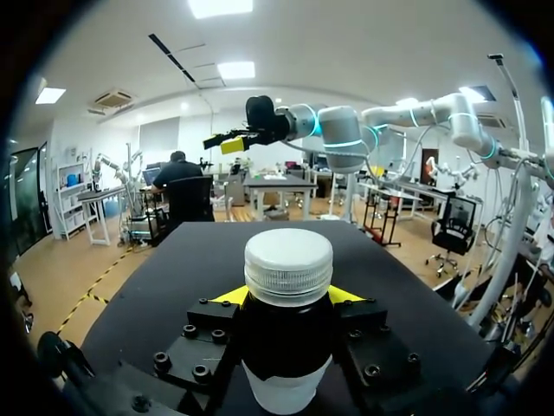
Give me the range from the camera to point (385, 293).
12.4in
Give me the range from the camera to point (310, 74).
98.6in
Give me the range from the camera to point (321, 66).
86.4in
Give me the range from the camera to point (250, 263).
3.3in
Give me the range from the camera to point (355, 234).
25.4in
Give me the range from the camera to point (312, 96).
129.6in
